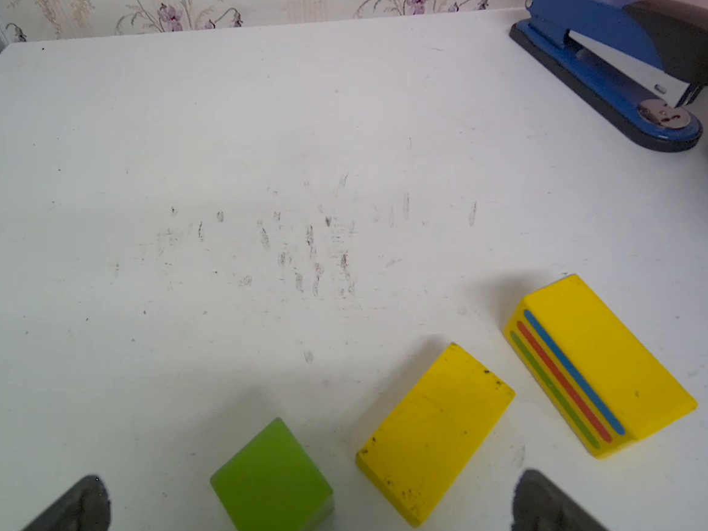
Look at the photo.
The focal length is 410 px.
You're trying to reach the green block. Move left or right?
Answer:
Left.
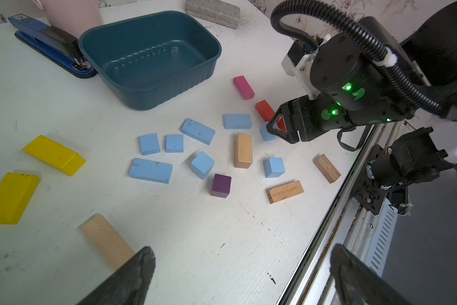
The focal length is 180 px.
You're trying to reach the purple cube. Move left or right?
Answer:
Left.
